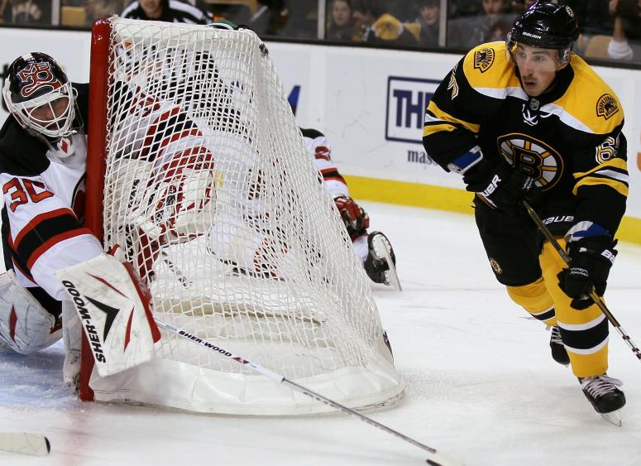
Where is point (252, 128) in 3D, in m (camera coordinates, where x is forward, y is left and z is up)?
(6.00, 0.17, 0.27)

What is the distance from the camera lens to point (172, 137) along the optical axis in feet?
19.0

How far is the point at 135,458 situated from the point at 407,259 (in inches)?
203

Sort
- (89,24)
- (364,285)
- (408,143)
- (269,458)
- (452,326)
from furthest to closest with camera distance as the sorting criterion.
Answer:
(89,24), (408,143), (452,326), (364,285), (269,458)

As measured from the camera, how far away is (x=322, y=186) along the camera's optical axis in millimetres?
6266

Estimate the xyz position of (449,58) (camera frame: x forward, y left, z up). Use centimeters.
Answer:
(1236, -69, 93)

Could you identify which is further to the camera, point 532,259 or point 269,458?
point 532,259

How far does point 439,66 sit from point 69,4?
365 centimetres

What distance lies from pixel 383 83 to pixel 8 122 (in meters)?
7.16

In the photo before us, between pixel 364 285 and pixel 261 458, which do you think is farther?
pixel 364 285

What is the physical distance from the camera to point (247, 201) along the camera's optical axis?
598 cm

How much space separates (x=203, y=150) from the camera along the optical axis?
580 cm

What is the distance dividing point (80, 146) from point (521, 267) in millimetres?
1257

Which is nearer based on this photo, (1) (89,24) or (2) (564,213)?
(2) (564,213)

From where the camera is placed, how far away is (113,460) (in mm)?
5000

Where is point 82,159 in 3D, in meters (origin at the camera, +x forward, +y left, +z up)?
(5.90, 0.60, 0.19)

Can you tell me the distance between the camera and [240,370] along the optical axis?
570 centimetres

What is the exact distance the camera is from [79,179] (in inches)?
232

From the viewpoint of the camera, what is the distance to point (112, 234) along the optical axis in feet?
18.5

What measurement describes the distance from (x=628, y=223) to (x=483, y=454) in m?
6.06

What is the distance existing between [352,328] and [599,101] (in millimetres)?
971

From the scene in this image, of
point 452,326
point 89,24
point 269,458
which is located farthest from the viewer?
point 89,24

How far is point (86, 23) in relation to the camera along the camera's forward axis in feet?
50.1
